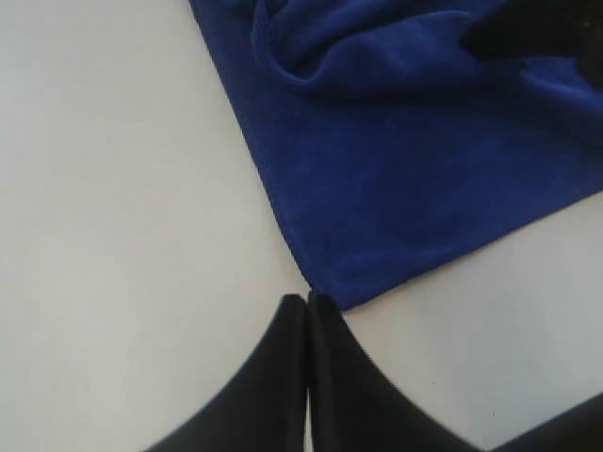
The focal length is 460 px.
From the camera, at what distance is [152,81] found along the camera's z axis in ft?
1.002

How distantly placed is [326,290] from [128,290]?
12.2 centimetres

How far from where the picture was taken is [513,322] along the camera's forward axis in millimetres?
308

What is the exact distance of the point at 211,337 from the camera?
0.285m

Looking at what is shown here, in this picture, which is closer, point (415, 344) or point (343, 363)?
point (343, 363)

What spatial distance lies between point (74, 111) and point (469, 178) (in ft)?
0.861

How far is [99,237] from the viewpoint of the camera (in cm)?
28.7

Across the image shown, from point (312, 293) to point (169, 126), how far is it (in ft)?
0.466

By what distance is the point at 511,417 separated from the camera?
298mm

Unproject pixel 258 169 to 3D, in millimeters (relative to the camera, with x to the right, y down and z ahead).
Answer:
(-27, -24, 303)

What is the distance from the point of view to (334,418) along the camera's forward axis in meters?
0.067

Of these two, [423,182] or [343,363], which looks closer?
[343,363]

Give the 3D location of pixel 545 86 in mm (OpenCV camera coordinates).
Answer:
(166, -81, 317)

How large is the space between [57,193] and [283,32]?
0.176m

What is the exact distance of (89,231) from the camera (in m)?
0.287

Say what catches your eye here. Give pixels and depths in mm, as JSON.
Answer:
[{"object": "blue towel", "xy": [396, 179], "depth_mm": 312}, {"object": "white table", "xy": [122, 188], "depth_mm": 293}]

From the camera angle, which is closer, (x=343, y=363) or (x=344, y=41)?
(x=343, y=363)

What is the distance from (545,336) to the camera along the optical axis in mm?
308
